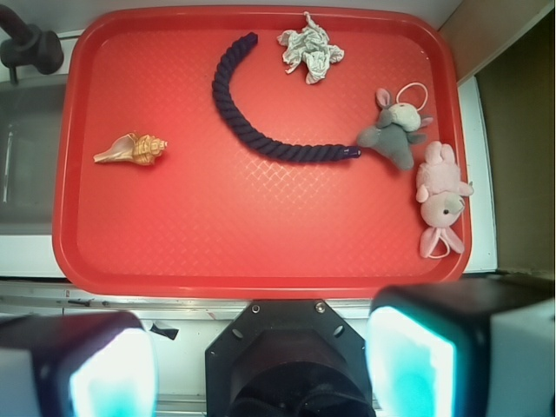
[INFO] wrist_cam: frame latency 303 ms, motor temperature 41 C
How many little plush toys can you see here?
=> There are two plush toys.
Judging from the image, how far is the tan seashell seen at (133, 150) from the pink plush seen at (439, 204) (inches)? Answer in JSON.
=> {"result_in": 12.1}
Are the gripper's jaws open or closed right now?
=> They are open.
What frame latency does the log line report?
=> 303 ms
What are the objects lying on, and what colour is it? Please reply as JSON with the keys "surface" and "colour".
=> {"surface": "tray", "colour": "red"}
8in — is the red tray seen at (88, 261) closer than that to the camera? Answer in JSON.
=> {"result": false}
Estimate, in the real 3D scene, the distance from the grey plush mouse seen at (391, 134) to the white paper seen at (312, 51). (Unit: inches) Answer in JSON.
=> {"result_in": 4.9}
